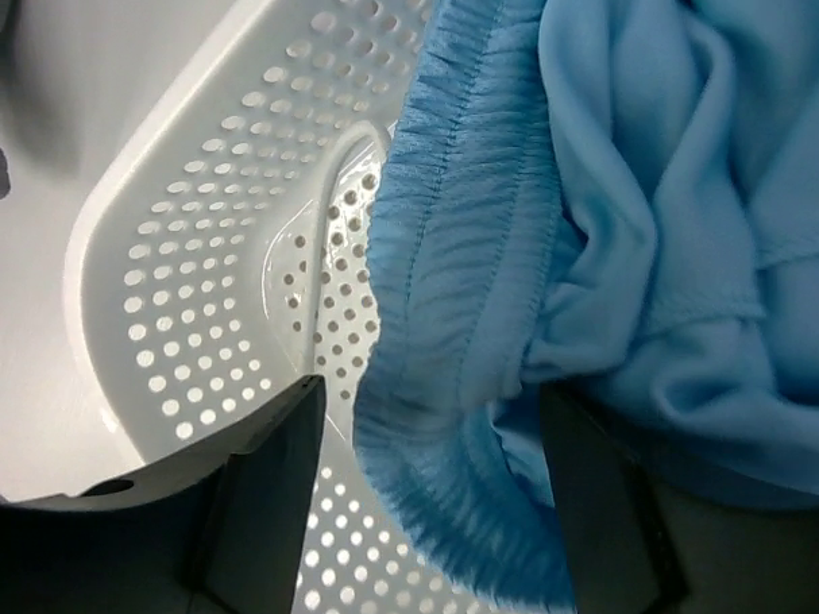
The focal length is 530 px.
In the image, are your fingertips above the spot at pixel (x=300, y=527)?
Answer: Yes.
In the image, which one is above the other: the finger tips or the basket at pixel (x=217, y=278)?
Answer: The basket at pixel (x=217, y=278).
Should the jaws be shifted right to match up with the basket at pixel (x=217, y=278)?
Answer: No.
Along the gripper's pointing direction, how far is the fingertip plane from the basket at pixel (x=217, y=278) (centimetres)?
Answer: 9.3 centimetres.
